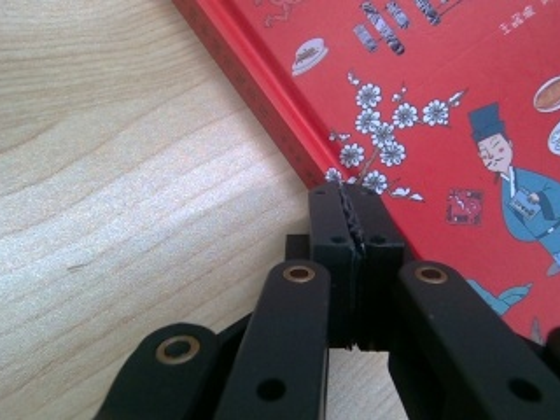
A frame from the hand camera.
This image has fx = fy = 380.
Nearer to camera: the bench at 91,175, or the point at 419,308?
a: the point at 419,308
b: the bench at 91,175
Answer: a: the point at 419,308
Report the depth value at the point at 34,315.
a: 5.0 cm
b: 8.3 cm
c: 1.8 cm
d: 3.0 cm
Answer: b: 8.3 cm
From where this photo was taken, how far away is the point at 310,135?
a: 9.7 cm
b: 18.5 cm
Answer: a: 9.7 cm
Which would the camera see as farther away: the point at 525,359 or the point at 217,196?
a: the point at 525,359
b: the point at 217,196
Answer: b: the point at 217,196
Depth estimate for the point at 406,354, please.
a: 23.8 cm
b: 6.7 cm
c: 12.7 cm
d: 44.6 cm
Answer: b: 6.7 cm
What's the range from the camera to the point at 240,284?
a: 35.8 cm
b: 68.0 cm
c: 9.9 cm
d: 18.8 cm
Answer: c: 9.9 cm
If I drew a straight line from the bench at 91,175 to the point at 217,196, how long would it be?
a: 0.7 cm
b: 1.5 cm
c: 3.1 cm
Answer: c: 3.1 cm
